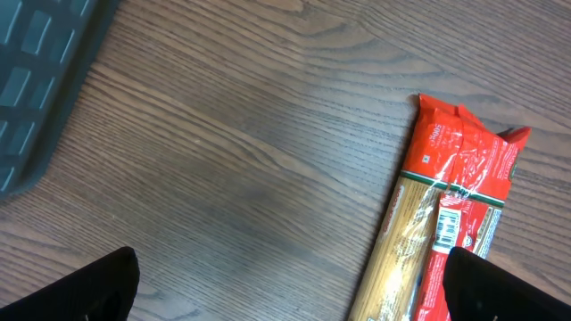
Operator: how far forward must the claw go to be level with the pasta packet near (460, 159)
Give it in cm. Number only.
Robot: 12.4
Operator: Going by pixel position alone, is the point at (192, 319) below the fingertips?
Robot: Yes
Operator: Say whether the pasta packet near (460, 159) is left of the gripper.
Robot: No
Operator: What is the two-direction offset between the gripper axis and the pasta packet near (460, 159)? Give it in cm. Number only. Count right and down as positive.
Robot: (13.0, 2.1)
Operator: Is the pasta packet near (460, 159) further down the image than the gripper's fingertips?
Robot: No
